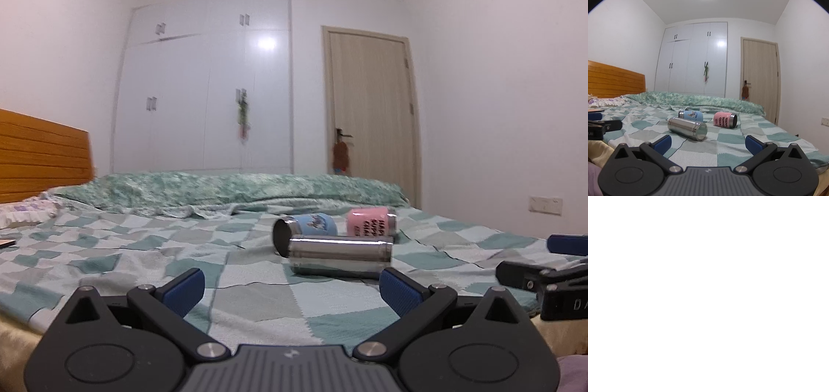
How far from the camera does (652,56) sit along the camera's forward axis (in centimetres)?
240.5

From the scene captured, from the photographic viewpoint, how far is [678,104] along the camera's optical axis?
121.8 cm

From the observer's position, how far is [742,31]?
230.0 cm

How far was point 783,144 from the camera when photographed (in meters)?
0.276

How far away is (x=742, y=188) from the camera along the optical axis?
0.038 meters

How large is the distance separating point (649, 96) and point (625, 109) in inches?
21.99

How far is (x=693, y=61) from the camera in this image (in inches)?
96.70

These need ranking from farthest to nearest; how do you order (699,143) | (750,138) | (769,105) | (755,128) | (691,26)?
(691,26) → (769,105) → (755,128) → (699,143) → (750,138)

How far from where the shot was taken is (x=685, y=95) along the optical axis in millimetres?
1365

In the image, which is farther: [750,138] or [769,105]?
[769,105]

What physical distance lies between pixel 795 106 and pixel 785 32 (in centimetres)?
161.9

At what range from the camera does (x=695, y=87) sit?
2.426m

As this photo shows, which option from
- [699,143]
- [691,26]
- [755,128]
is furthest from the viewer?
[691,26]

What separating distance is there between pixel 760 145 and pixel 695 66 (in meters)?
2.499

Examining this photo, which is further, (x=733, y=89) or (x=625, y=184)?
(x=733, y=89)

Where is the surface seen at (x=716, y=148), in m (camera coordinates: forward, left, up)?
(0.279, -0.021, -0.133)

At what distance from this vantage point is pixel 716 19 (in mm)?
2415

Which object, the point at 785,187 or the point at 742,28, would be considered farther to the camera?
the point at 742,28

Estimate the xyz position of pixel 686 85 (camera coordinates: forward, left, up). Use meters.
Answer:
(2.462, 0.481, 0.285)

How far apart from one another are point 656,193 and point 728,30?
9.590 feet

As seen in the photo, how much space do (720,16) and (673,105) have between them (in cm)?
260.4

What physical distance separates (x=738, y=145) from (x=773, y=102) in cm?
225.8

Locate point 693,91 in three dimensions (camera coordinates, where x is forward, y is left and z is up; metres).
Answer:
(2.433, 0.334, 0.148)
